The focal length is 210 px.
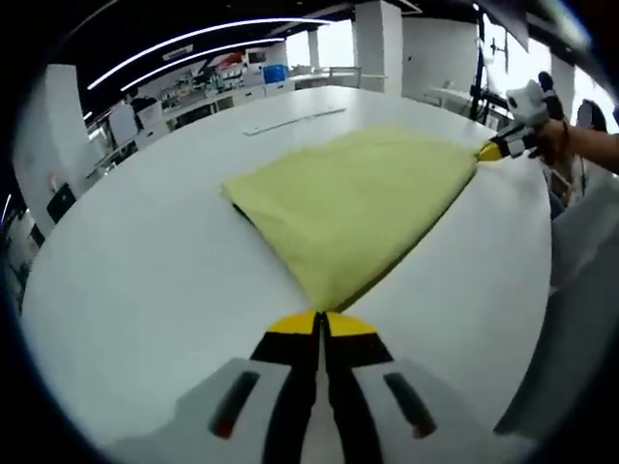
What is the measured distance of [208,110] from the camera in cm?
241.8

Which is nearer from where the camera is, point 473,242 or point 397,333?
point 397,333

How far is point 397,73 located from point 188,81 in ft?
17.364

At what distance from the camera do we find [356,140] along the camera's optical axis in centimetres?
32.7

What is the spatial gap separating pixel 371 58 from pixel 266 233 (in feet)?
15.919

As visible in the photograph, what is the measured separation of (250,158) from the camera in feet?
1.058

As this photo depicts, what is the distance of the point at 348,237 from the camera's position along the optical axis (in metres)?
0.168

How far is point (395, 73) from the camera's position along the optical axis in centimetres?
329.3

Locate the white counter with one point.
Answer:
(144, 280)

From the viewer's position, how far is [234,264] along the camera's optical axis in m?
0.169

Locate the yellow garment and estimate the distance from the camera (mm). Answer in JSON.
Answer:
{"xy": [358, 203], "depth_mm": 201}

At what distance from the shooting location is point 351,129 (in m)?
0.393

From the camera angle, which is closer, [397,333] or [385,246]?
[397,333]

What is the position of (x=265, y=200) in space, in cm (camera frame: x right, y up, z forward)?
(-5.9, 3.2, 22.1)

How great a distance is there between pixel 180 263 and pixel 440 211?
28.1cm

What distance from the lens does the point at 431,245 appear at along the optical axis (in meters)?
0.167

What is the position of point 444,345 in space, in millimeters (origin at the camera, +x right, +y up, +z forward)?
(87, -81, 105)

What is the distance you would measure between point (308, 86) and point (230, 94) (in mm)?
1401

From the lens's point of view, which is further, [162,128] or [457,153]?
[162,128]
